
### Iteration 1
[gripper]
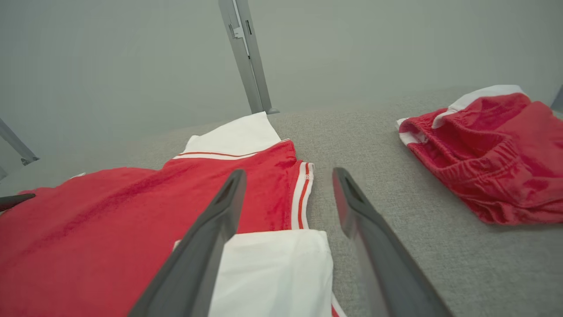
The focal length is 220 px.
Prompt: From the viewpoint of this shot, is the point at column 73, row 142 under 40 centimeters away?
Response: no

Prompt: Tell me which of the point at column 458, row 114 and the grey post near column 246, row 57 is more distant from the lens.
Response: The grey post near column 246, row 57, I'd say.

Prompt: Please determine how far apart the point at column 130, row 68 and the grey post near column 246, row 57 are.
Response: I'd say 36.4 centimeters.


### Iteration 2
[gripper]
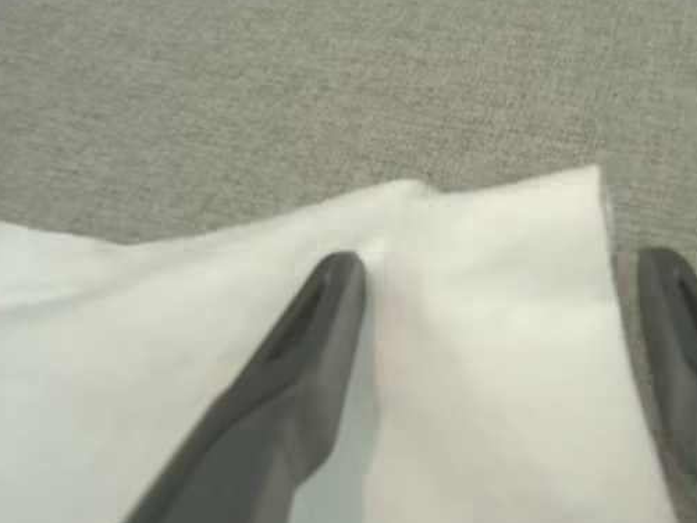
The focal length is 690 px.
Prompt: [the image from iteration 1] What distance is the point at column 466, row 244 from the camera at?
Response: Depth: 15.1 centimeters.

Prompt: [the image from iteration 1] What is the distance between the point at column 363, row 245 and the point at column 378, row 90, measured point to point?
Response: 70.1 centimeters


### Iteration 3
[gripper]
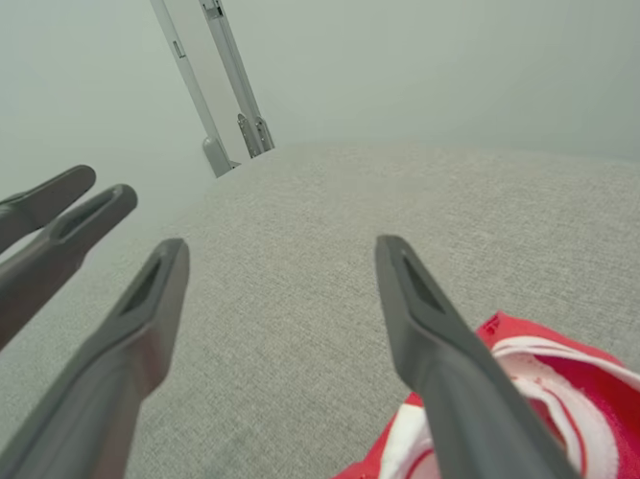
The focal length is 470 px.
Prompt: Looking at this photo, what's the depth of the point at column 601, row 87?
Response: The depth is 60.4 centimeters.

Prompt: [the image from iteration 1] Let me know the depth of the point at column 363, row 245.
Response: I'd say 7.2 centimeters.

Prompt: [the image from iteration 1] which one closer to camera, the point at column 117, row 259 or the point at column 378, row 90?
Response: The point at column 117, row 259, it seems.


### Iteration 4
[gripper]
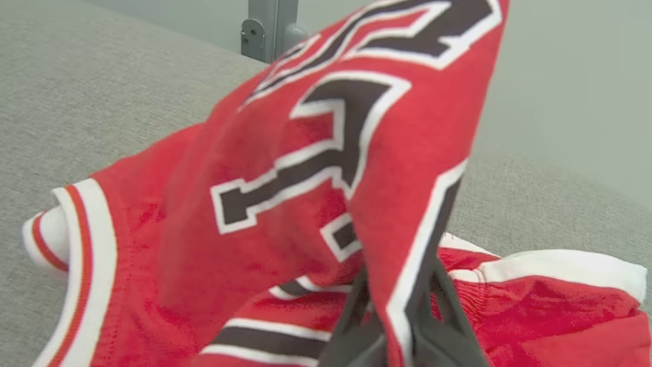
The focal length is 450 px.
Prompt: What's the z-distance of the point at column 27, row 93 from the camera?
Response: Somewhere near 32.3 centimeters.

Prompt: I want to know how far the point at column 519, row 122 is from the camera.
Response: 68.1 centimeters from the camera.

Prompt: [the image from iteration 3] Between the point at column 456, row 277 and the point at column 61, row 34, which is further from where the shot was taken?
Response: The point at column 61, row 34, it's more distant.

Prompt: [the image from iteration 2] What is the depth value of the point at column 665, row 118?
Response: Estimated at 14.8 centimeters.

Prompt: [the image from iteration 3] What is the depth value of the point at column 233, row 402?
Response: Around 25.8 centimeters.

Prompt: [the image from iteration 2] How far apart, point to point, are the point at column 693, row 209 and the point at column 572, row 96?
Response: My estimate is 4.2 centimeters.

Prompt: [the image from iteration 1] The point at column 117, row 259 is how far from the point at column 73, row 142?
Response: About 92.5 centimeters, straight-line.

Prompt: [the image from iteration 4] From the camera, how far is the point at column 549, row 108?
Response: The depth is 64.8 centimeters.

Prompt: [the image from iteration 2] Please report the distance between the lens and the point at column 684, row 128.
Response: About 14.5 centimeters from the camera.

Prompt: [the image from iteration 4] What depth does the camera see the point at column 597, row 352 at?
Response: I'd say 21.0 centimeters.

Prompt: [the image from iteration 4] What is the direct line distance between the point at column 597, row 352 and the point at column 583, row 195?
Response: 19.9 centimeters

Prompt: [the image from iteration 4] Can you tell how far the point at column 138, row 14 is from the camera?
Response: I'd say 75.6 centimeters.

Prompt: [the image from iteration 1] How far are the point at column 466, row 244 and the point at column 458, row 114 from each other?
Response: Best guess: 11.8 centimeters.

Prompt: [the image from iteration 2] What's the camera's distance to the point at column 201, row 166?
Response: I'd estimate 16.4 centimeters.

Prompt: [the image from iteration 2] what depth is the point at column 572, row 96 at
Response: The depth is 15.8 centimeters.

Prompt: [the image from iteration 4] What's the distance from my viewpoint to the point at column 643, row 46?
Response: The camera is 55.2 centimeters from the point at column 643, row 46.

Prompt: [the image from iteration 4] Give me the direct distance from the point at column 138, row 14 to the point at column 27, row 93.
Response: I get 48.5 centimeters.

